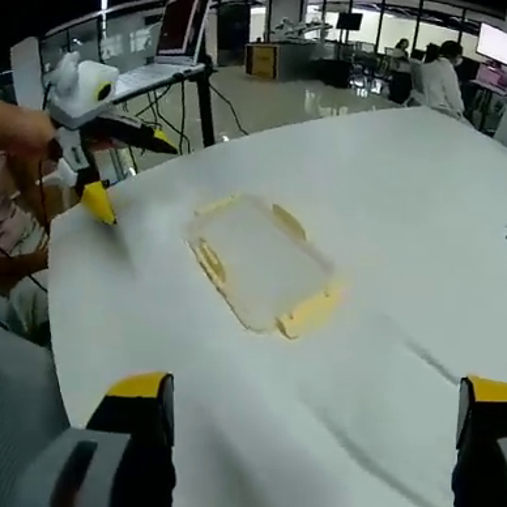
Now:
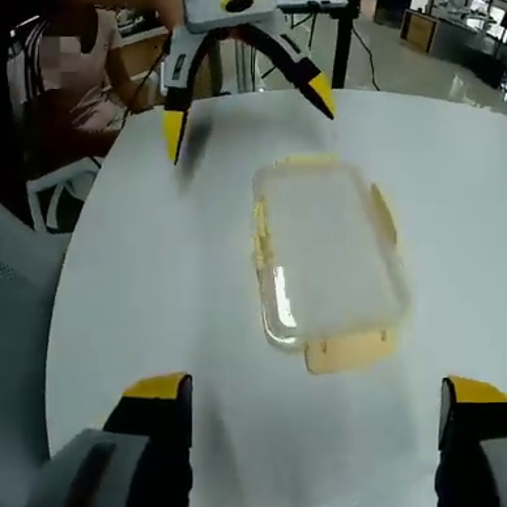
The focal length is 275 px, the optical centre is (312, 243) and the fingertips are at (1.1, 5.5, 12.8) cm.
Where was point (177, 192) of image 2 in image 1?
[123, 265]
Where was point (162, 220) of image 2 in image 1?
[124, 288]
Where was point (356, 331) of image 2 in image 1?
[305, 298]
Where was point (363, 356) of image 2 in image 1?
[319, 311]
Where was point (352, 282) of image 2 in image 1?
[287, 270]
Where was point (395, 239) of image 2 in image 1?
[304, 234]
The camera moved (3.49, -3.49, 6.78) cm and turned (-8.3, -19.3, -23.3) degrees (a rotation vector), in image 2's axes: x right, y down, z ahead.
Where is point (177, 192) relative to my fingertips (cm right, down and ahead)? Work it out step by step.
In image 1: (123, 265)
Lens distortion: too large to triangulate
Depth by eye ≈ 25.0 cm
Right of the camera ≈ -13.6 cm
Down from the camera ≈ -5.1 cm
From the fingertips = (right, down, depth) − fingertips = (-13.6, -5.1, 25.0) − (1.1, 5.5, 12.8) = (-14.7, -10.6, 12.2) cm
Would closing now pinch that exact spot? no
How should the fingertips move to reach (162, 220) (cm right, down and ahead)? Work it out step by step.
In image 1: (124, 288)
Lens distortion: too large to triangulate
Depth by eye ≈ 22.9 cm
Right of the camera ≈ -14.0 cm
Down from the camera ≈ -2.2 cm
From the fingertips = (right, down, depth) − fingertips = (-14.0, -2.2, 22.9) − (1.1, 5.5, 12.8) = (-15.1, -7.7, 10.1) cm
Would closing now pinch that exact spot? no
